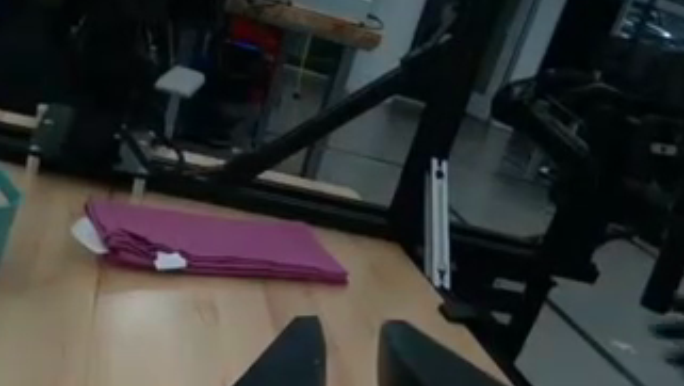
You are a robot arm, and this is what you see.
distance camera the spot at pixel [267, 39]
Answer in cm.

About 317.8 centimetres

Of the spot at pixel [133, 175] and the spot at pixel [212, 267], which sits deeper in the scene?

The spot at pixel [133, 175]

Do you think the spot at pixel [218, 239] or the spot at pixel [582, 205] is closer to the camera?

The spot at pixel [218, 239]

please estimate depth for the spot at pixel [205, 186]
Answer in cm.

About 74.2 centimetres

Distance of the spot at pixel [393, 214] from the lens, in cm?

About 83.1 centimetres

